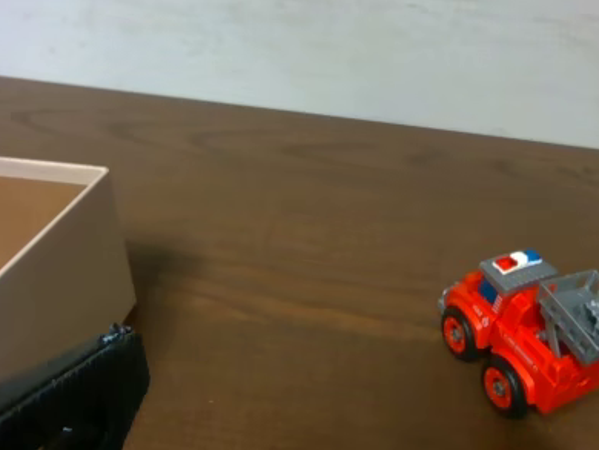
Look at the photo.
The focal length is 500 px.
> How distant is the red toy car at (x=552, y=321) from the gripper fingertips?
About 18 cm
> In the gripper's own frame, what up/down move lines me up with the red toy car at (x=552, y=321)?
Down 9 cm
